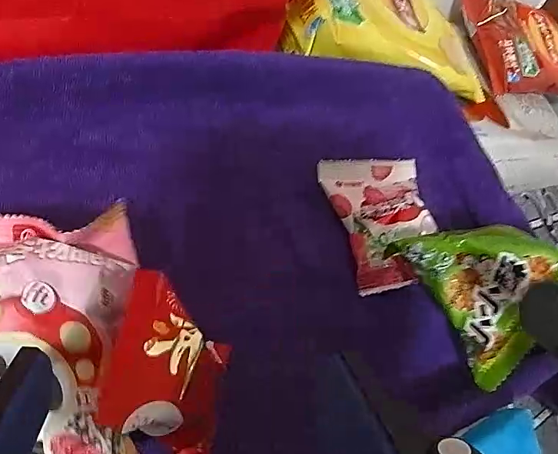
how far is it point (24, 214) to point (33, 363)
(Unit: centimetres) 11.5 cm
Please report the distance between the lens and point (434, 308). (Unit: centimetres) 24.3 cm
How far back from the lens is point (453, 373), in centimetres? 22.6 cm
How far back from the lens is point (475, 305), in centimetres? 19.5 cm
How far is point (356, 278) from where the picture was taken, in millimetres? 234 mm
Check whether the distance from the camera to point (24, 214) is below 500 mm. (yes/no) yes
